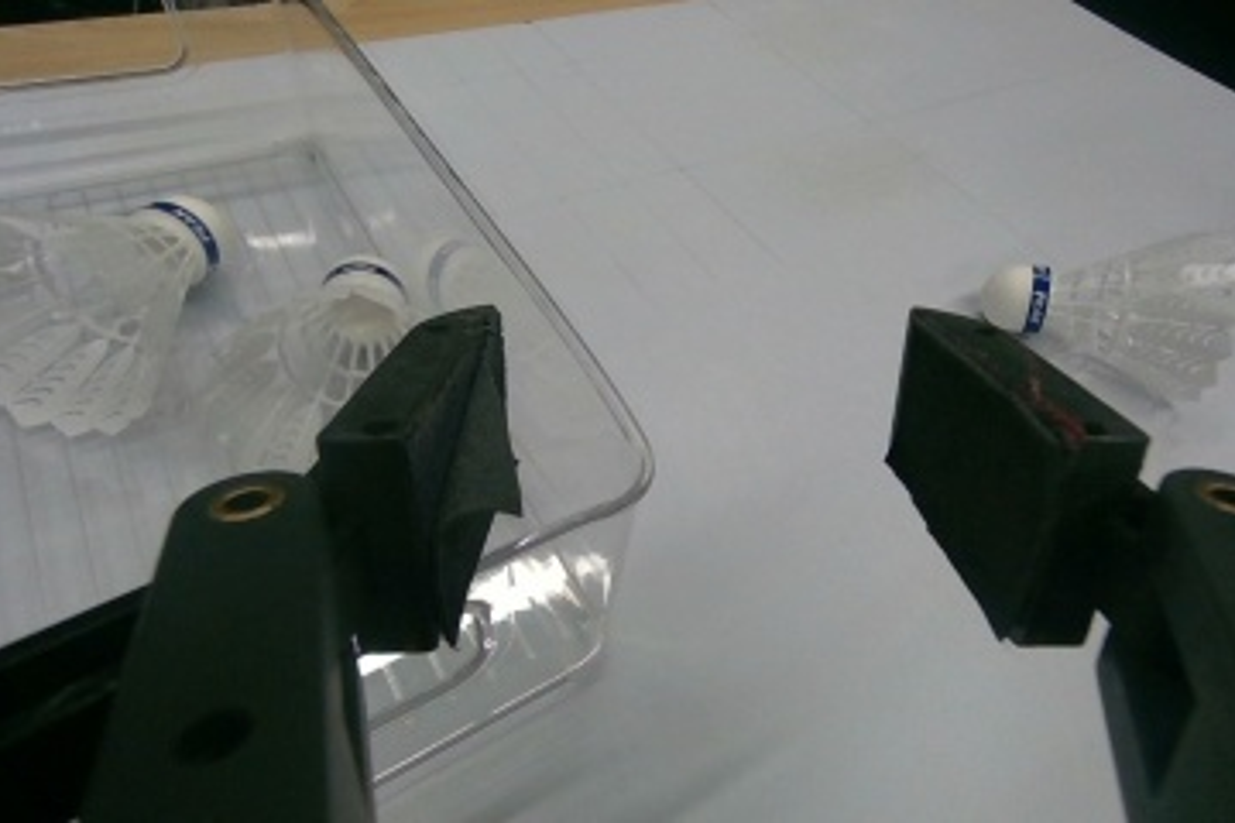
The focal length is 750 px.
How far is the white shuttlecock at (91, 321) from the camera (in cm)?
20.2
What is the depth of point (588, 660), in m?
0.185
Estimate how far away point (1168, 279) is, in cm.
25.4
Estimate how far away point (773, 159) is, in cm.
35.2
